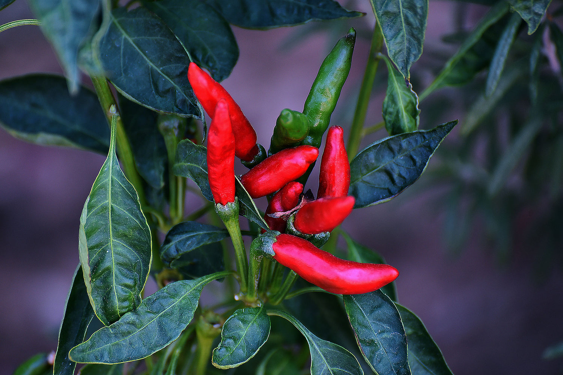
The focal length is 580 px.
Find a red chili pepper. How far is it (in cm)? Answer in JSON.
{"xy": [330, 267], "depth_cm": 19.8}
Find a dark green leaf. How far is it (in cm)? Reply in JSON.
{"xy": [114, 242], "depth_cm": 21.2}
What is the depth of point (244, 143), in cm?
21.3
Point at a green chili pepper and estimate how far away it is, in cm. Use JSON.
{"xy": [328, 88], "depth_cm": 21.2}
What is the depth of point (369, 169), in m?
0.236
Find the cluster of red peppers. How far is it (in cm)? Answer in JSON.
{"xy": [286, 190], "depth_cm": 20.7}
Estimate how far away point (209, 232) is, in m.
0.239
